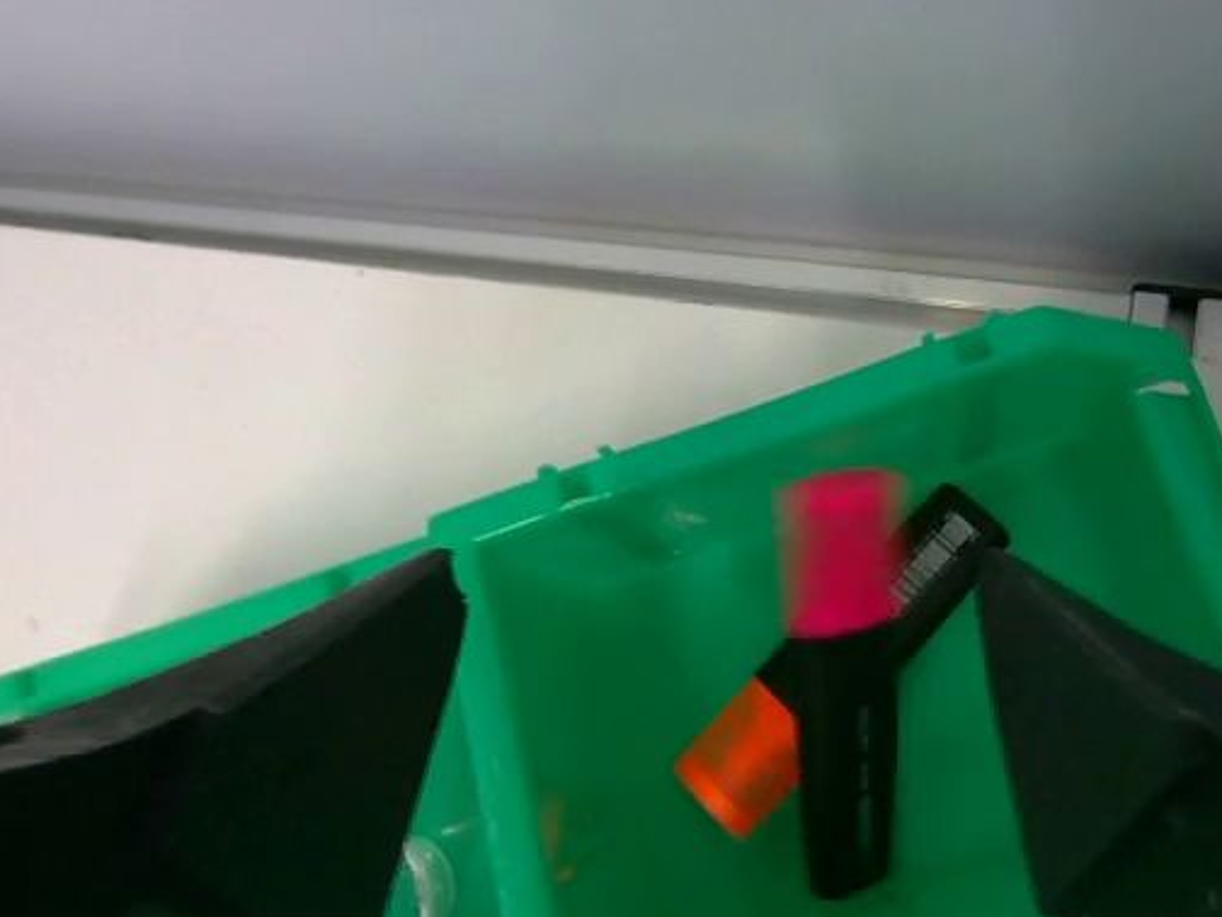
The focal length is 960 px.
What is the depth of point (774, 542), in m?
0.272
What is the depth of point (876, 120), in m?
0.271
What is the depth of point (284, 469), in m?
0.321
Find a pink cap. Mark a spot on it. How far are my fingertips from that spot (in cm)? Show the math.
Where the fingertips would meet: pixel (716, 578), depth ~ 14.9 cm
Pink cap: pixel (842, 513), depth ~ 22.7 cm
Ahead = object depth - fingertip depth = 22.7 - 14.9 = 7.8 cm
Right of the fingertips ~ 2.7 cm
Down from the fingertips ~ -0.6 cm
Distance = sqrt(ahead**2 + right**2 + down**2) = sqrt(7.8**2 + 2.7**2 + (-0.6)**2) = 8.3 cm
